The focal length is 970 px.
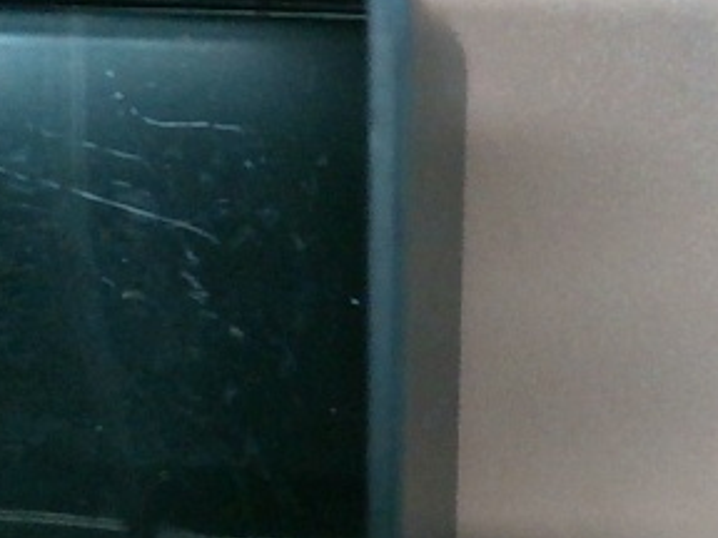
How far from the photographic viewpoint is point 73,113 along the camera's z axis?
0.650 ft

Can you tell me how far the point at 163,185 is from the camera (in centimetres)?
20.0

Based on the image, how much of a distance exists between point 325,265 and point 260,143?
2.7 centimetres

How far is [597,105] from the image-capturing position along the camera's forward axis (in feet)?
0.612

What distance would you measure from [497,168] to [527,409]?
5.2 centimetres

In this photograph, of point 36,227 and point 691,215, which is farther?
point 36,227

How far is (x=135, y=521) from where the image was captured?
0.218 metres

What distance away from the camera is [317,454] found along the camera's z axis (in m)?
0.207

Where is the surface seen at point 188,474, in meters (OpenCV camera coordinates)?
(-0.037, 0.045, 0.214)

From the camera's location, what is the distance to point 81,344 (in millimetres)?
211

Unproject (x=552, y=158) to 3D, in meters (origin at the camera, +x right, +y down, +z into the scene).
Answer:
(0.038, -0.022, 0.191)

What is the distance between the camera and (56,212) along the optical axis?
205 millimetres

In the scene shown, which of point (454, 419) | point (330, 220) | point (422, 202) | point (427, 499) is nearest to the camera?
point (422, 202)

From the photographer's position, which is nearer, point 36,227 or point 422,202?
point 422,202

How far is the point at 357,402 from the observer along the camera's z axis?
203 mm

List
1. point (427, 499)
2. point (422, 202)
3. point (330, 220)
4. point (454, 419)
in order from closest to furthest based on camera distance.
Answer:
1. point (422, 202)
2. point (427, 499)
3. point (454, 419)
4. point (330, 220)

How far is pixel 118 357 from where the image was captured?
8.30 inches

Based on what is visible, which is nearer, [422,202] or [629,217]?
[422,202]

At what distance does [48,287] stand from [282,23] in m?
0.073

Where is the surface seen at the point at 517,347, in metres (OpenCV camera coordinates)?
(0.033, 0.017, 0.201)

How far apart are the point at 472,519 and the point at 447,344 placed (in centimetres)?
8.6

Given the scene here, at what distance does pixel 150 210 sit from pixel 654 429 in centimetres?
11.2
